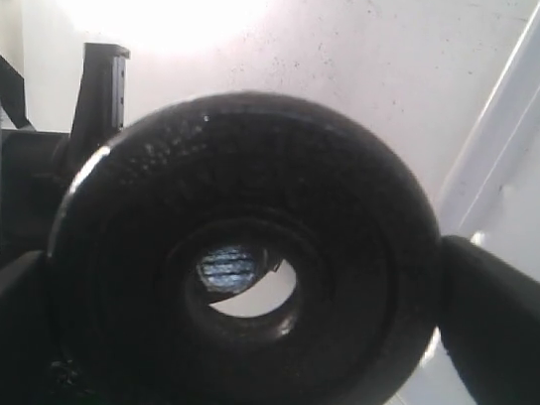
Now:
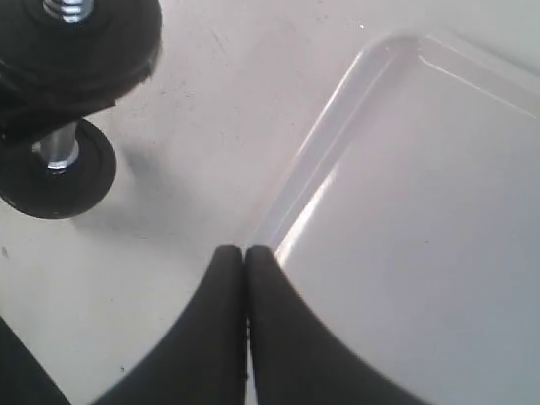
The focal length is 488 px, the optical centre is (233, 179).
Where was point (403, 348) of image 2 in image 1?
out of view
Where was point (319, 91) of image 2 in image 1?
[508, 22]
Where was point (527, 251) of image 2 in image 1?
out of view
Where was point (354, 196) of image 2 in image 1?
out of view
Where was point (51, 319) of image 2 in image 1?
hidden
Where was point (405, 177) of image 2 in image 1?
out of view
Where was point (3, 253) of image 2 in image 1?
hidden
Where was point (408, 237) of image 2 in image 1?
out of view
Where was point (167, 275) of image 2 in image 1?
hidden
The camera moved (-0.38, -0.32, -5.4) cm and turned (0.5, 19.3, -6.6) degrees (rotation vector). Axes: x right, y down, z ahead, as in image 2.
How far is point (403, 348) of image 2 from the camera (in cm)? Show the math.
Match in image 1: out of view, so can't triangulate
Estimated depth ≈ 26.8 cm
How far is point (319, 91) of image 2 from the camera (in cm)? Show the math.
Match in image 1: (508, 22)
Lens distortion: small
Corrected for the turn = (508, 22) rotated by (-0.5, -19.3, 6.6) degrees = (333, 65)
Parallax in y = 65 - 91 = -26 px
Pixels from centre = 65 - 179 = -114 px
Depth = (focal length · move down - pixels from centre · move ahead) / parallax = (488 · (-0.32) - (-114) · (-5.4)) / (-26) = (-156.16 - 615.6) / (-26) = -771.76 / (-26) = 29.7 cm
